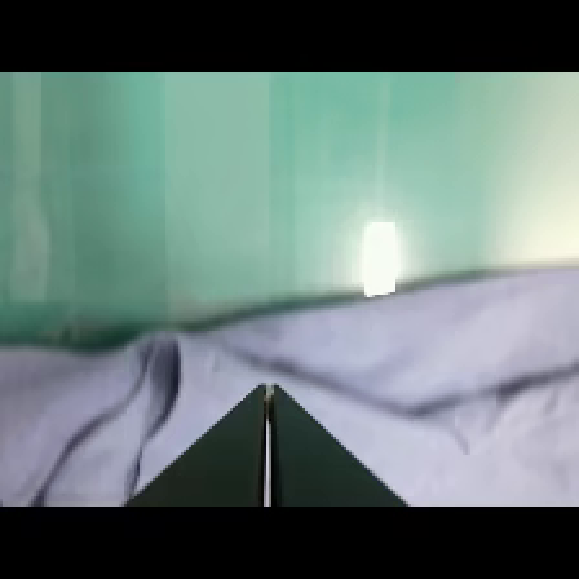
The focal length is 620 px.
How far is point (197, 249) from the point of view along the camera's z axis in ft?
0.94

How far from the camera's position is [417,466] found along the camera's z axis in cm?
36.6

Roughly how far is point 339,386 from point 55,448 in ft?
0.48

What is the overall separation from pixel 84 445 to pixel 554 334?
11.58 inches

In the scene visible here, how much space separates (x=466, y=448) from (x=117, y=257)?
0.24 metres

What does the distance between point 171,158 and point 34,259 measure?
0.07 metres

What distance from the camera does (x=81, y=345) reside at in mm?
266

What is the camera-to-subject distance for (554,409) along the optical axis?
1.347 ft

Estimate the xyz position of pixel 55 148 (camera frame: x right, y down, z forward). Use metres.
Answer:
(-0.087, -0.061, 0.252)

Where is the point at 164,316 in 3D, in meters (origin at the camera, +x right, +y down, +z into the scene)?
(-0.048, 0.008, 0.282)

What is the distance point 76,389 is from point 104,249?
61 mm

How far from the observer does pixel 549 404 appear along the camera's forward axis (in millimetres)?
408

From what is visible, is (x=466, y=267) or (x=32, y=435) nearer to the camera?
(x=32, y=435)

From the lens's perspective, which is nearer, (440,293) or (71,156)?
(71,156)

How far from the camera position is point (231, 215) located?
0.957ft

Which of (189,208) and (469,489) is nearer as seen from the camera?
(189,208)

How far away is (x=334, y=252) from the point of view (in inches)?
12.60

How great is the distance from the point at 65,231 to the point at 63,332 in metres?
0.04

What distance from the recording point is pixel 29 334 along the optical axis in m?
0.26

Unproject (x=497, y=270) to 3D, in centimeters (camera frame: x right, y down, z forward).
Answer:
(13.6, -1.8, 37.0)

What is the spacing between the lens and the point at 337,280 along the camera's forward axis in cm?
32.5
